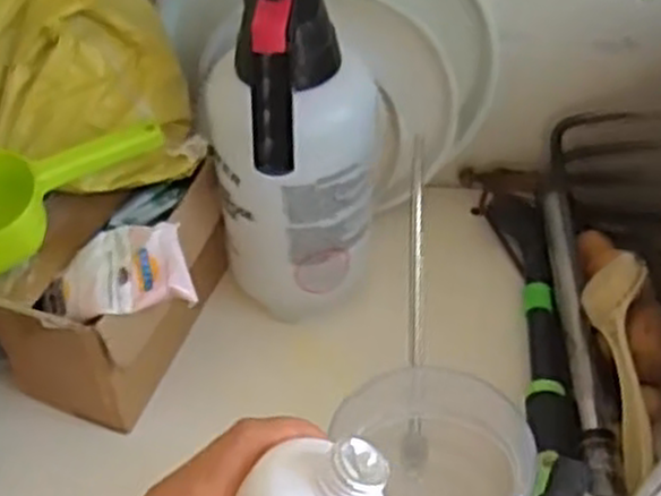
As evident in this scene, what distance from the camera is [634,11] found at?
2.407ft

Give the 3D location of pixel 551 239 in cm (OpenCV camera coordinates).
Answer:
(18.4, -0.6, 76.1)

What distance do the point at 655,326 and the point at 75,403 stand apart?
1.428ft

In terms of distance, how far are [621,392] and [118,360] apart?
360 millimetres

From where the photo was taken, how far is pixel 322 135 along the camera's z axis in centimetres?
62.9

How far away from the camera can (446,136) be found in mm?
770

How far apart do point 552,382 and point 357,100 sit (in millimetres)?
252

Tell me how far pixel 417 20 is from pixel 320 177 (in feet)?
0.589

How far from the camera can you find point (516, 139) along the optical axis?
803 mm

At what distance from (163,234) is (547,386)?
0.994 feet

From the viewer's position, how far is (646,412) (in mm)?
651

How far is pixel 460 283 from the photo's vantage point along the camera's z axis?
0.785 meters

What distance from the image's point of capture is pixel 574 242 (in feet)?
2.584

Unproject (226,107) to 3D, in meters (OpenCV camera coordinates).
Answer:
(-0.076, -0.101, 0.640)

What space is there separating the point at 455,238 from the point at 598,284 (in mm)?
161

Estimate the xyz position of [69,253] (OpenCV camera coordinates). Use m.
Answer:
(-0.191, 0.004, 0.633)

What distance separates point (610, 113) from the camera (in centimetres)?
77.5

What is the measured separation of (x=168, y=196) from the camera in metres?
0.669
